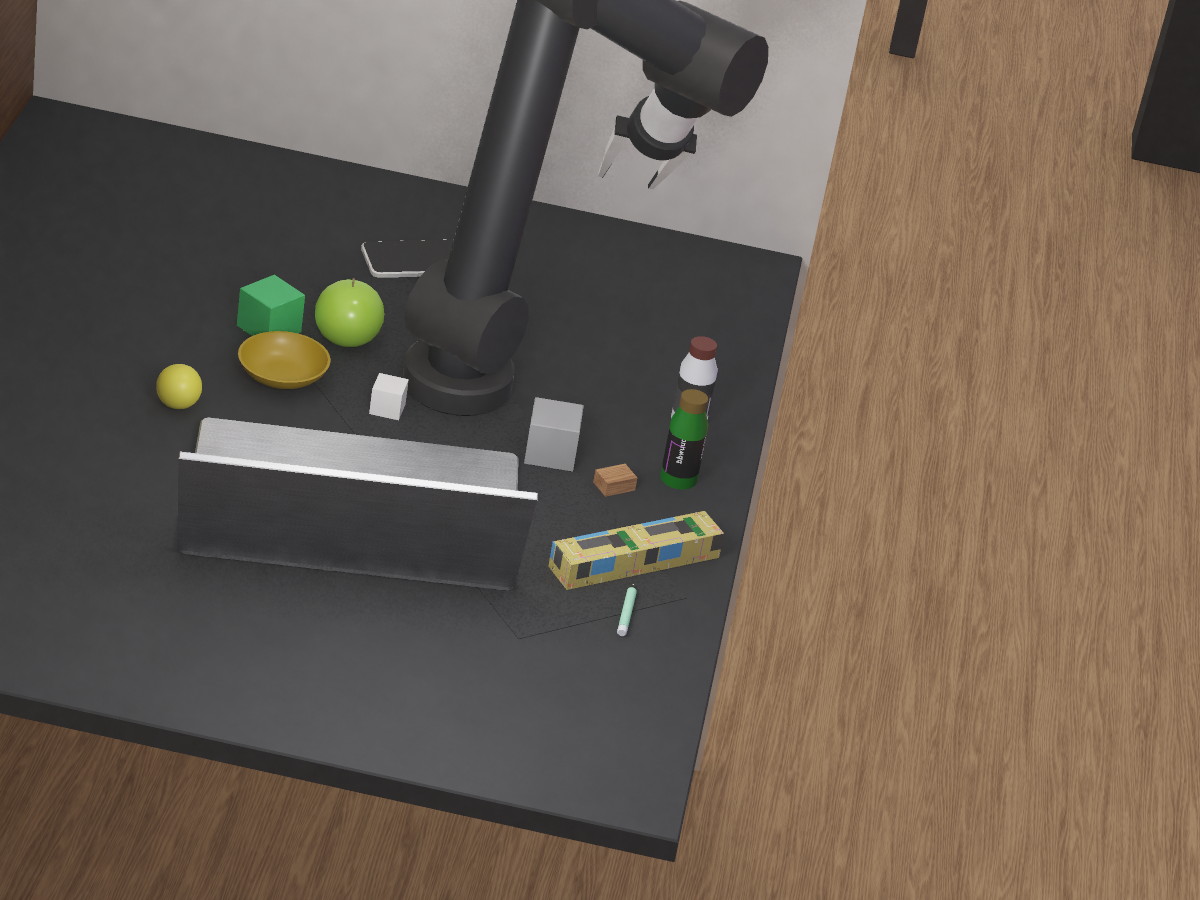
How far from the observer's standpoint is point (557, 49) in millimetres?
3282

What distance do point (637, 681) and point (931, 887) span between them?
1.25 metres

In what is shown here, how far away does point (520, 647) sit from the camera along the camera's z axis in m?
3.13

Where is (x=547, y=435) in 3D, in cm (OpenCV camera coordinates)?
(-5.8, -1.6, 337.1)

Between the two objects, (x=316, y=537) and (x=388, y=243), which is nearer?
(x=316, y=537)

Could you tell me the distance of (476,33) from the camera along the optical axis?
3.76m

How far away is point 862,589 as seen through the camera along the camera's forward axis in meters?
4.77

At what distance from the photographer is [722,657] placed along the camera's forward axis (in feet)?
13.89

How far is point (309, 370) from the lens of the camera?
11.406 feet

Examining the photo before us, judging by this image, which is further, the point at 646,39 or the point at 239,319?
the point at 239,319

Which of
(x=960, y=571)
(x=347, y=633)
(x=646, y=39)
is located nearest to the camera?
(x=347, y=633)

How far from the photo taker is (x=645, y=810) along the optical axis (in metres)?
2.95

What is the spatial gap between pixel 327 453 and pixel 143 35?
0.78 meters

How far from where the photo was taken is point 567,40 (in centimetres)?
328.4

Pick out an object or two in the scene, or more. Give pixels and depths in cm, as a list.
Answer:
- block [388,396]: 341.5 cm
- bowl [284,359]: 349.0 cm

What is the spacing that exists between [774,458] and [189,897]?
145.1 centimetres

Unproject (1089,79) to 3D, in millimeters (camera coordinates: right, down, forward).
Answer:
(1028, -778, 6362)

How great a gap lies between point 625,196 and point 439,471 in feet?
2.15
